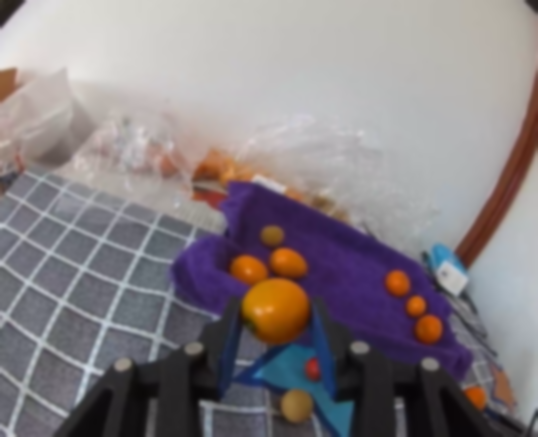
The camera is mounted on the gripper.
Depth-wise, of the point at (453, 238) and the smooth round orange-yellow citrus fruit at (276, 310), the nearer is the smooth round orange-yellow citrus fruit at (276, 310).
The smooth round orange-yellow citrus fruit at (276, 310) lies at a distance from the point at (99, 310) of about 0.138 m.
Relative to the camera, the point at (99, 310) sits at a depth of 0.136 m.
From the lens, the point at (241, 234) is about 0.250 m away.
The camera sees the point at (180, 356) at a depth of 0.067 m.
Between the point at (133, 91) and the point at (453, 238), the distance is 0.901 m.
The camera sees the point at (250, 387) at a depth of 0.138 m.
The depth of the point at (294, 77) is 0.395 m.
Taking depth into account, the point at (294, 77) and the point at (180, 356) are 0.460 m apart.
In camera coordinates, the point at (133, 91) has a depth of 0.388 m.
